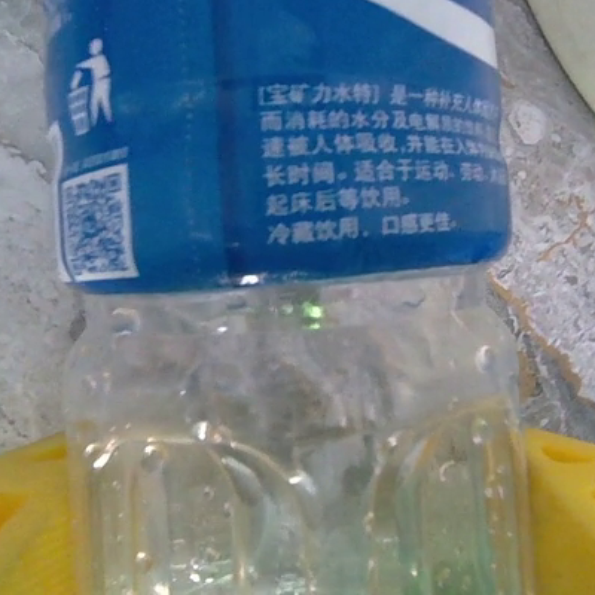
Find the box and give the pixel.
not visible
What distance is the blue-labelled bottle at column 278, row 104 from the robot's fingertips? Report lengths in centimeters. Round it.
6 centimeters
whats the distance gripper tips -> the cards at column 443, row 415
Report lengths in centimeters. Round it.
not in frame
